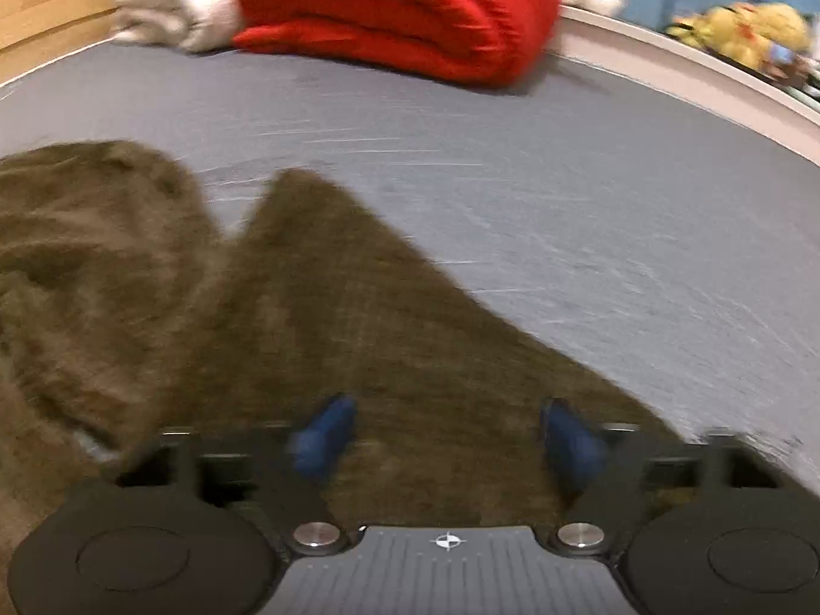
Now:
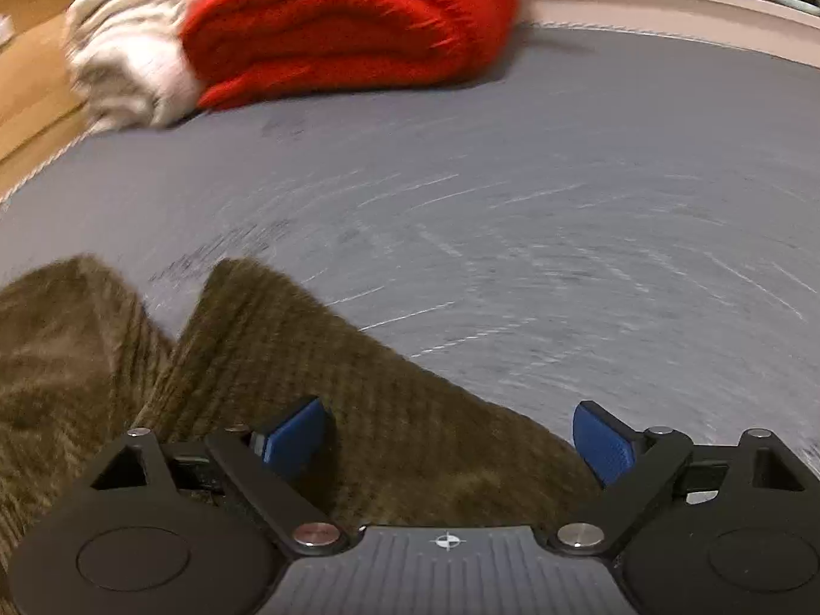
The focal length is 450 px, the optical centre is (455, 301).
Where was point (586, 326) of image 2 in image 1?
[587, 305]
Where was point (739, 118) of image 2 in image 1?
[729, 183]
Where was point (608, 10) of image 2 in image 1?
[631, 60]
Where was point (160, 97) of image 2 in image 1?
[199, 23]
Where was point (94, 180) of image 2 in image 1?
[115, 83]
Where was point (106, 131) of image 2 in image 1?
[130, 42]
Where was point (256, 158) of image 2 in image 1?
[291, 103]
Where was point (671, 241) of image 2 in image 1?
[659, 261]
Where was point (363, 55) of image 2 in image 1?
[408, 39]
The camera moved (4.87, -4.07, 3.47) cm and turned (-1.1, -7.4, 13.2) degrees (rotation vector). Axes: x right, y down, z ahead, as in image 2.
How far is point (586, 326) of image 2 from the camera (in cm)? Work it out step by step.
Match in image 1: (587, 305)
Lens distortion: small
With the camera's turn undone = (587, 305) rotated by (1.1, 7.4, -13.2) degrees = (649, 258)
Disparity in y = 258 - 326 = -68 px
Pixels from centre = 258 - 301 = -43 px
Depth = (focal length * move down - pixels from centre * move ahead) / disparity = (450 * (-4.07) - (-43) * 3.47) / (-68) = (-1831.5 - (-149.21)) / (-68) = -1682.29 / (-68) = 24.7 cm
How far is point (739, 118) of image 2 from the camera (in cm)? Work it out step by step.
Match in image 1: (729, 183)
Lens distortion: too large to triangulate
Depth by eye ~ 45.3 cm
